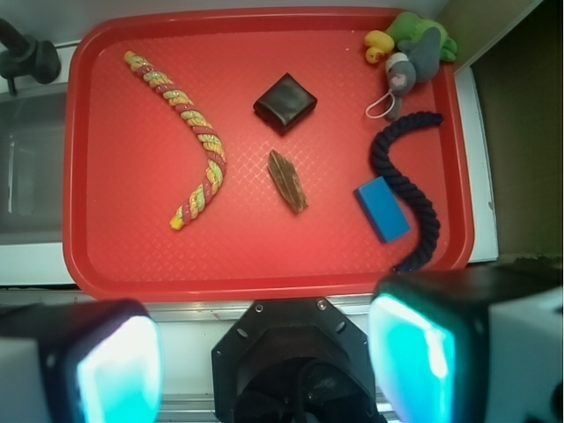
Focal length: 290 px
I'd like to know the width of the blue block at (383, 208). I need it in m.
about 0.034 m
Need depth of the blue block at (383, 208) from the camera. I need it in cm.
about 28.5 cm
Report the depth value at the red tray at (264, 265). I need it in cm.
about 28.6 cm
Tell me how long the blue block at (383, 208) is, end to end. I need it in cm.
about 6.3 cm
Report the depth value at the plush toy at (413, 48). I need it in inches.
about 11.0 in
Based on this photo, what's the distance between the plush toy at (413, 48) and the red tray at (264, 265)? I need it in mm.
about 266 mm
